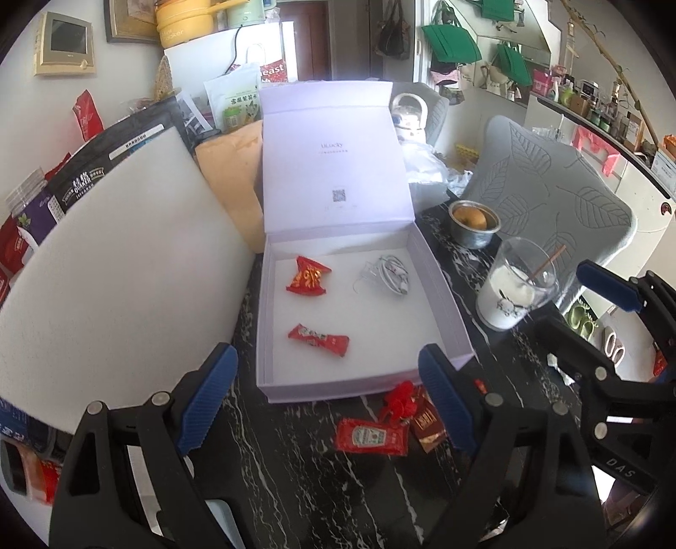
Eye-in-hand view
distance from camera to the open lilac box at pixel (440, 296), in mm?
309 millimetres

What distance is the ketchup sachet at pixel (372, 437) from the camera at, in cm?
22.6 centimetres

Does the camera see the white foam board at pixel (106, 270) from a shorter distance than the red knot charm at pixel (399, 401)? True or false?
true

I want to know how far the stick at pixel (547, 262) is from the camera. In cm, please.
24.4 centimetres

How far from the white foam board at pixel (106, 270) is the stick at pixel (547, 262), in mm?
465 millimetres

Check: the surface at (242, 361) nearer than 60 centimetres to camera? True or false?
true

